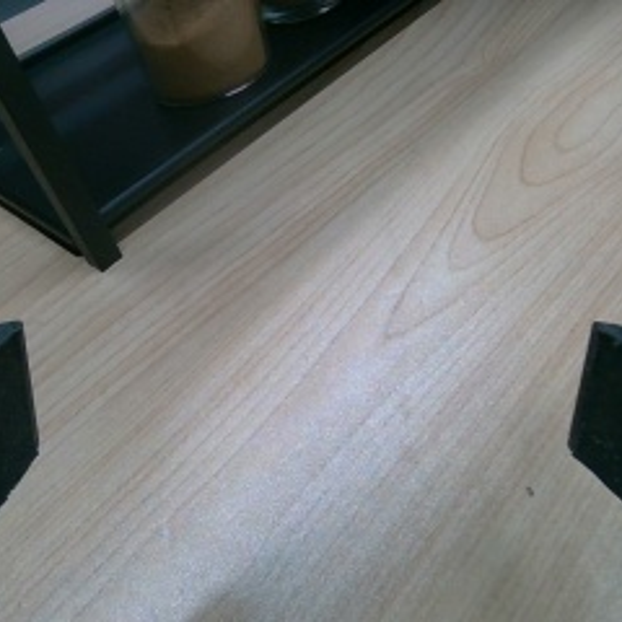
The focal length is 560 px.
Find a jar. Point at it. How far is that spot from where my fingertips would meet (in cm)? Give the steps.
Where the fingertips would meet: at (294, 344), depth: about 11.2 cm
Jar: at (195, 34), depth: about 21.8 cm
Forward = object depth - fingertip depth = 21.8 - 11.2 = 10.6 cm
Right of the fingertips: about -2.8 cm
Down from the fingertips: about -11.4 cm
Straight-line distance = sqrt(forward^2 + right^2 + down^2) = sqrt(10.6^2 + (-2.8)^2 + (-11.4)^2) = 15.8 cm
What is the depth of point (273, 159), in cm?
21.3
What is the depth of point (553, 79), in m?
0.21
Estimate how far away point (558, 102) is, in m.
0.20
